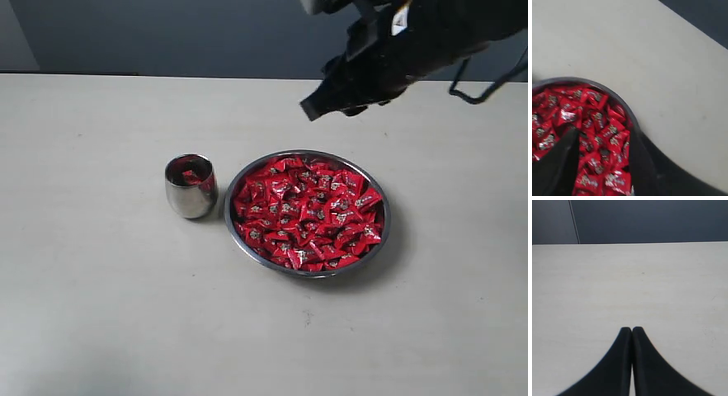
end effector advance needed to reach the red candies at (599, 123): 18.1 cm
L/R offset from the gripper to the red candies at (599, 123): 0.8 cm left
